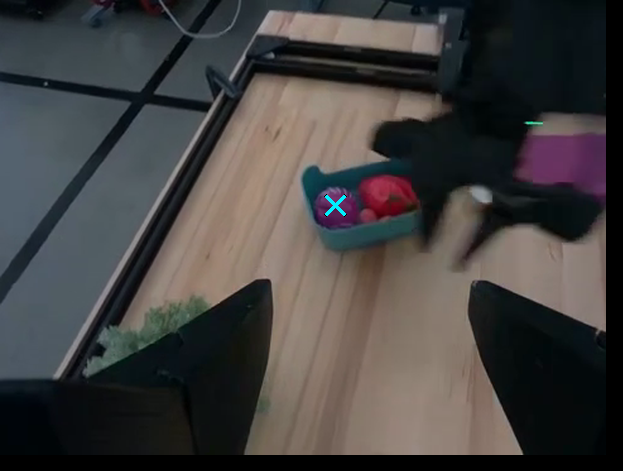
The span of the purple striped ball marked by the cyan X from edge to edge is 5.2 cm.
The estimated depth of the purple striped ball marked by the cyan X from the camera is 47.4 cm.
